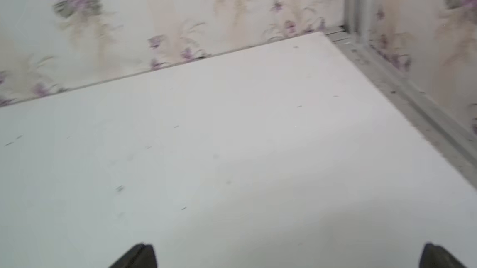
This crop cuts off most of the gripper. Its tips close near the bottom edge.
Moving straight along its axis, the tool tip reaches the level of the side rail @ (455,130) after 24.2 cm.
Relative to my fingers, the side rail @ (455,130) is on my right.
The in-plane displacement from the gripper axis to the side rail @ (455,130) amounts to 22.1 cm to the right and 10.1 cm down.
